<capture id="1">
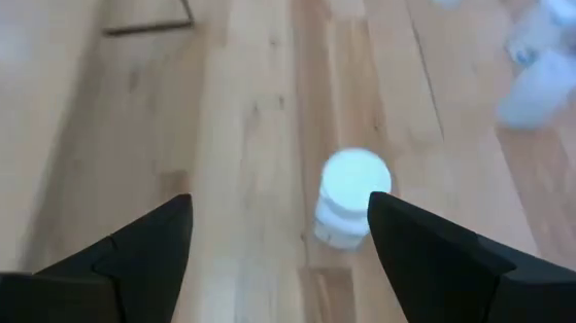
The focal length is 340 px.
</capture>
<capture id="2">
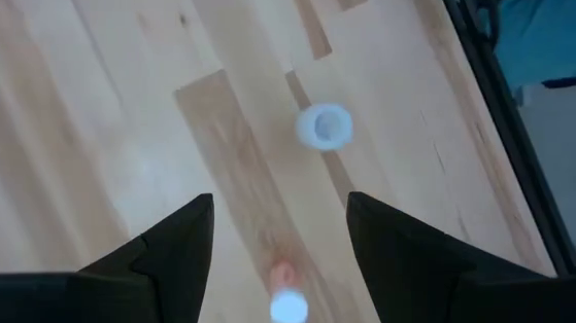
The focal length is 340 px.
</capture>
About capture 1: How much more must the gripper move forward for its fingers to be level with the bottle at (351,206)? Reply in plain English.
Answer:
Only counting the approach direction, the bottle at (351,206) is forward of the fingertip plane by 2.7 inches.
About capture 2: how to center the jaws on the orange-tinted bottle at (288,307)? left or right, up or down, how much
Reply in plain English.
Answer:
For a straight-on approach to the orange-tinted bottle at (288,307), shift the end effector 0.6 inches to the right and 4.8 inches down.
